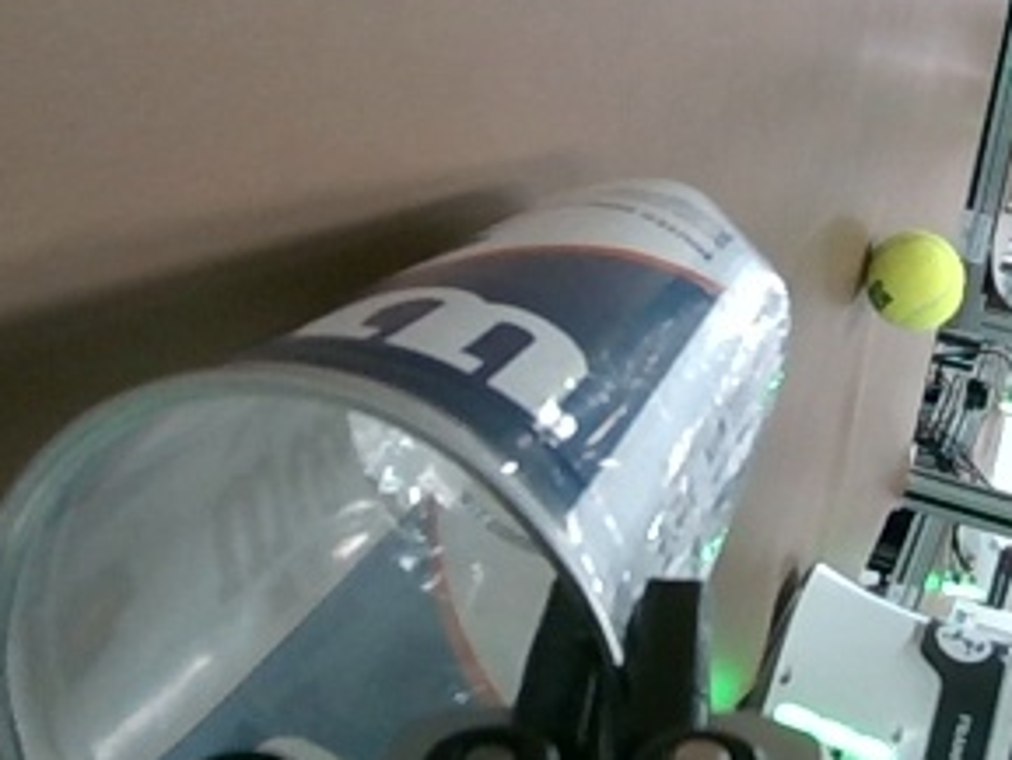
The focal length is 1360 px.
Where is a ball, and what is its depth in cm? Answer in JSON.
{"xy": [915, 274], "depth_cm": 91.0}
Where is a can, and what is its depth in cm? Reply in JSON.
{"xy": [299, 548], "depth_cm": 21.4}
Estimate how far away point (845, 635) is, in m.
0.89
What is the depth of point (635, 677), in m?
0.14
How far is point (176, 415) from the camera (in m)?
0.19
